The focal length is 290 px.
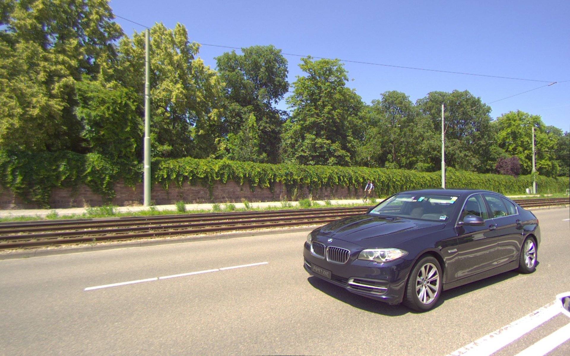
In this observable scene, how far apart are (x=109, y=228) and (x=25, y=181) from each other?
10194mm

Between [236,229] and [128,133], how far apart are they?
40.6ft

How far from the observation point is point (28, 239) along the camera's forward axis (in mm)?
8235

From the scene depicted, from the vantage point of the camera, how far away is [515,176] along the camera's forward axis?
45010 mm

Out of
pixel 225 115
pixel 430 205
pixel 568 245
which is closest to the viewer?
pixel 430 205

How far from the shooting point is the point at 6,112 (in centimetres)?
1462

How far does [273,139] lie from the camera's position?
119 ft

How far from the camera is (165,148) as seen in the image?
2104 centimetres

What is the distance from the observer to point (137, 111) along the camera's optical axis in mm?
20408

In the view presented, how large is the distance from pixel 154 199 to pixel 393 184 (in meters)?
22.8

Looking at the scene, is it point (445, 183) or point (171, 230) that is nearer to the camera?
point (171, 230)

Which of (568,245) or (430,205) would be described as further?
(568,245)

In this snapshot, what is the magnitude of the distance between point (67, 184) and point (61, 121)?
13.2 feet

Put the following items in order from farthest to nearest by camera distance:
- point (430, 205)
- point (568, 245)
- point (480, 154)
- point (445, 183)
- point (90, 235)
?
point (480, 154)
point (445, 183)
point (90, 235)
point (568, 245)
point (430, 205)

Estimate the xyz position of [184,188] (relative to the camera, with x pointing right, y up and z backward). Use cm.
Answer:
(-693, -56, -1973)

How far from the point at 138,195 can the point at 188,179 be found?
3.17 meters

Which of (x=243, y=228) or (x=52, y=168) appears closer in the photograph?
(x=243, y=228)

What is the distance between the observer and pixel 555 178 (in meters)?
53.8

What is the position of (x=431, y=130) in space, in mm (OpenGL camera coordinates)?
(20248, 6695, -41117)

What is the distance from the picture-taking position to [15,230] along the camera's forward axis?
31.0 ft

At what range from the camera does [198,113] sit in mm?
27601

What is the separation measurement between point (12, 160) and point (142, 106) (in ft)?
22.6

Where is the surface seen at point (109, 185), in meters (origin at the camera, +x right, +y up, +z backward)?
(-10.53, -0.28, -17.38)
